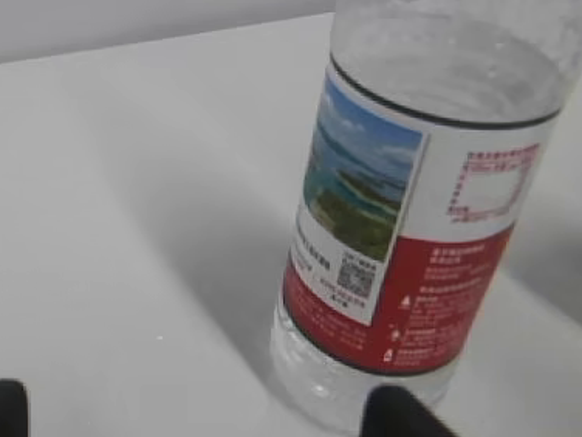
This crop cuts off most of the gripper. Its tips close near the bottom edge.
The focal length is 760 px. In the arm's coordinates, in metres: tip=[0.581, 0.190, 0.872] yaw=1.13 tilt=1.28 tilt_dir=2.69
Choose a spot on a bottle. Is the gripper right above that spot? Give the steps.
Bottle: pixel (468, 13)
Where the gripper would land: below the image
Gap right in the image ≈ 0.058 m
Gap up in the image ≈ 0.089 m
Image right, in the arm's axes = (cos(yaw), sin(yaw)) = (cos(1.13), sin(1.13)) = (0.427, 0.904)
Image up, in the arm's axes = (-sin(yaw), cos(yaw)) = (-0.904, 0.427)
Move = gap right × image right + gap up × image up = 0.058 × (0.427, 0.904) + 0.089 × (-0.904, 0.427) = (-0.056, 0.090) m
Goal = tip + move = (0.581, 0.190) + (-0.056, 0.090) = (0.525, 0.280) m
Length of the move = √((-0.056)² + 0.090²) = 0.106 m
Lined up (within 0.02 m)? 0.106 ≥ 0.02, so no
